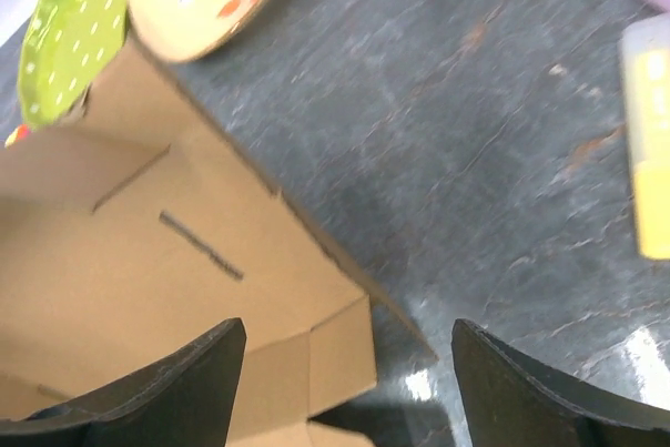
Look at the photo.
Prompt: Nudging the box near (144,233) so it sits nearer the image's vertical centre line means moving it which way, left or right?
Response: right

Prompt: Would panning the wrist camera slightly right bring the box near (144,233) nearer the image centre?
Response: no

